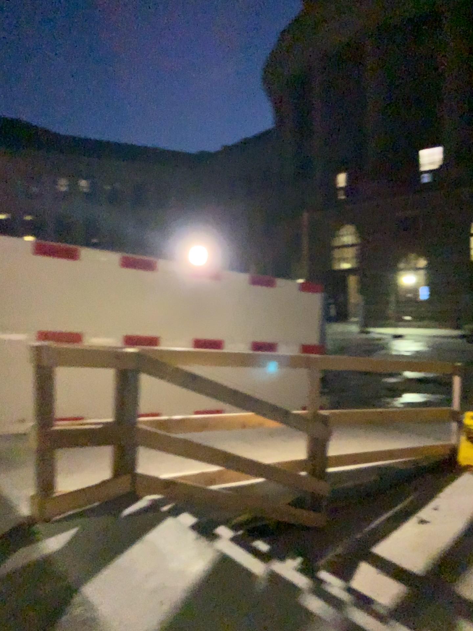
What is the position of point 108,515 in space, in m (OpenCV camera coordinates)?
(-0.78, 1.26, 3.25)

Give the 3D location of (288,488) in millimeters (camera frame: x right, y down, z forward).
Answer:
(467, 1587, 4691)

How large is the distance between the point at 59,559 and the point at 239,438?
78.0 inches

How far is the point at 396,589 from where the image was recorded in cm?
374

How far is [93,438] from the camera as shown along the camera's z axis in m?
3.50

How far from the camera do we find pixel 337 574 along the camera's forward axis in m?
3.90

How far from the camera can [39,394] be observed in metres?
3.24

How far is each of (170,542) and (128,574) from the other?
351 millimetres

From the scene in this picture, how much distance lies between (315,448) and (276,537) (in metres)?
0.87

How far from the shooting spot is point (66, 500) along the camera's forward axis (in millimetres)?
3471

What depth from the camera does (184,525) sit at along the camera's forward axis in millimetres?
3131

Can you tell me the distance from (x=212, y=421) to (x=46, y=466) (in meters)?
1.40

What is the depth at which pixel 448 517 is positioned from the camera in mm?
4801

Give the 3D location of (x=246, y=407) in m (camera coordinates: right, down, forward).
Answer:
(0.09, 0.79, 4.26)

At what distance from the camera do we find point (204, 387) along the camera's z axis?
13.0 feet

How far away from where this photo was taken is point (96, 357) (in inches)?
138
